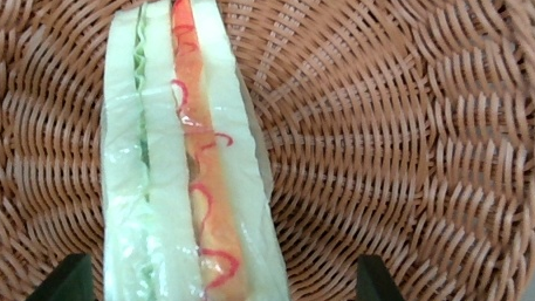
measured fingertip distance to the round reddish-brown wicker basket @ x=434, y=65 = 13.4 cm
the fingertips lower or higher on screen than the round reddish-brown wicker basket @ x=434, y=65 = Lower
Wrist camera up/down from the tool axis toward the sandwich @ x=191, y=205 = Up
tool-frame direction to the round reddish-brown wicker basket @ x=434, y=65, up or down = Up
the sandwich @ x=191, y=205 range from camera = 13.3 cm
